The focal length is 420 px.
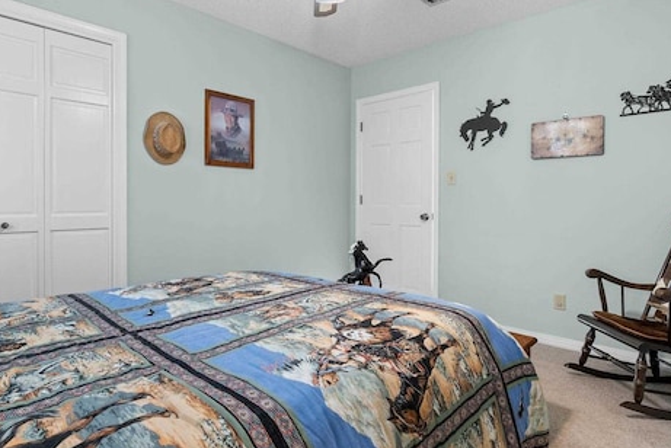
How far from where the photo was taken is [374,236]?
4.67 metres

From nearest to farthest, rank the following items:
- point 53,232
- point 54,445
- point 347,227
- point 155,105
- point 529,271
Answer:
point 54,445 < point 53,232 < point 155,105 < point 529,271 < point 347,227

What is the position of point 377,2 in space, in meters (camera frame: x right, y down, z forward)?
(0.31, -1.70, 3.21)

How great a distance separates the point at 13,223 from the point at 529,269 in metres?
3.79

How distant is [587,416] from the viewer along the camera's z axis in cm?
240

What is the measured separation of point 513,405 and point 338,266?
3.23m

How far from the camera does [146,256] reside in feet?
10.1

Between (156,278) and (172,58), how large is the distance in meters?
1.71

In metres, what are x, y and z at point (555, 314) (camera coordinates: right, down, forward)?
(1.71, 0.71, 3.59)

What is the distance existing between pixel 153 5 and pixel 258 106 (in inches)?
46.6

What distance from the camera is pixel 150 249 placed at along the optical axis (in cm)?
309

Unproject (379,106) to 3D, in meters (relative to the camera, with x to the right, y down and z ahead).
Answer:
(0.44, -1.26, 4.54)

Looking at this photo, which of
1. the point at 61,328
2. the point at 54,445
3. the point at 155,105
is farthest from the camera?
the point at 155,105

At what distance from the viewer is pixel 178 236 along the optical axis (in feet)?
10.7

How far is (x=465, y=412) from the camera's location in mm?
1363

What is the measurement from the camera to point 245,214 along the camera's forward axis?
375 centimetres

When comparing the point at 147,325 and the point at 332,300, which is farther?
the point at 332,300

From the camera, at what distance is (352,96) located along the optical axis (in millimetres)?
4756

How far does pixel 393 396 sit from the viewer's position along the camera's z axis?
1.13 m

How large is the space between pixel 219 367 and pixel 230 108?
290 centimetres

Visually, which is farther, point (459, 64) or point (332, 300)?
point (459, 64)

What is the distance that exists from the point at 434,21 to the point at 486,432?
3.22 metres

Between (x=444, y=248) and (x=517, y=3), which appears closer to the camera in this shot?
(x=517, y=3)
